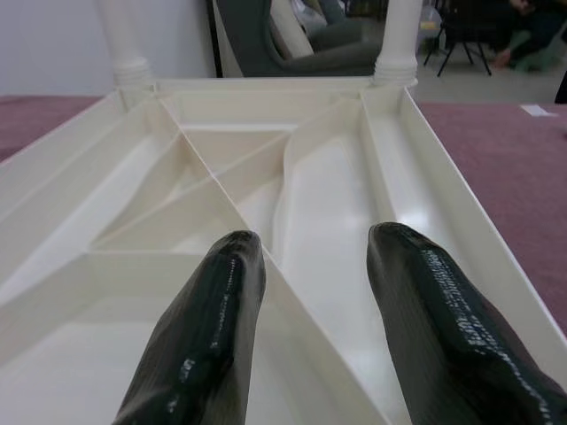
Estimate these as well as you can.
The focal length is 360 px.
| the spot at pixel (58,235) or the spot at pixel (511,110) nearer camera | the spot at pixel (58,235) |
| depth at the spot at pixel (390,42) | 14.9 inches |
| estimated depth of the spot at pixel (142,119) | 14.8 inches |
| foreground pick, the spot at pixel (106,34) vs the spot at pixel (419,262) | the spot at pixel (419,262) |
